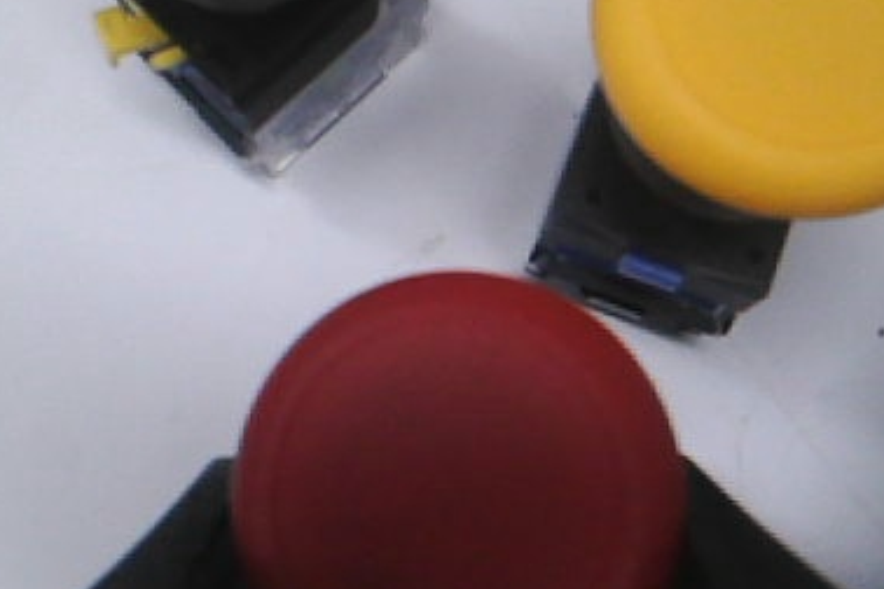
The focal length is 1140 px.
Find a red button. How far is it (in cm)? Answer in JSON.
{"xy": [459, 477], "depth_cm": 9.9}
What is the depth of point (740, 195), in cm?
10.4
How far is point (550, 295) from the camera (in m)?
0.11
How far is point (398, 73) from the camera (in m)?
0.18
